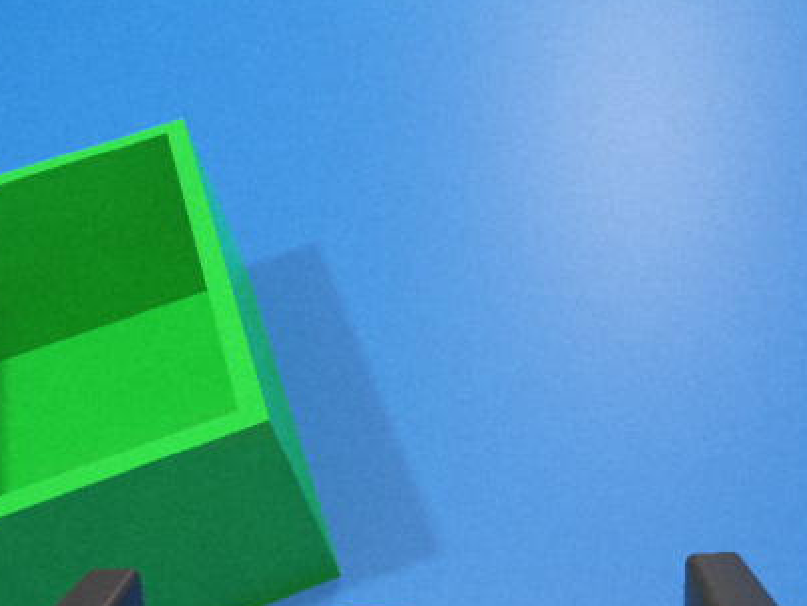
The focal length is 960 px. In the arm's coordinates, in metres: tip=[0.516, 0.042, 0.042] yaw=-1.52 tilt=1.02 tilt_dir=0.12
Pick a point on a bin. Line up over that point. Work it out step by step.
Bin: at (42, 383)
Where the gripper would land if it went straight down: below the image
Offset right in the image ≈ -0.170 m
Offset up in the image ≈ 0.177 m
Image right, in the arm's axes = (cos(yaw), sin(yaw)) = (cos(-1.52), sin(-1.52)) = (0.051, -0.999)
Image up, in the arm's axes = (-sin(yaw), cos(yaw)) = (0.999, 0.051)
Move = offset right * image right + offset up * image up = -0.170 * (0.051, -0.999) + 0.177 * (0.999, 0.051) = (0.168, 0.179) m
Goal = tip + move = (0.516, 0.042) + (0.168, 0.179) = (0.684, 0.221) m
Distance to move = sqrt(0.168^2 + 0.179^2) = 0.245 m
Already lined up (within 0.02 m)? 0.245 >= 0.02, so no
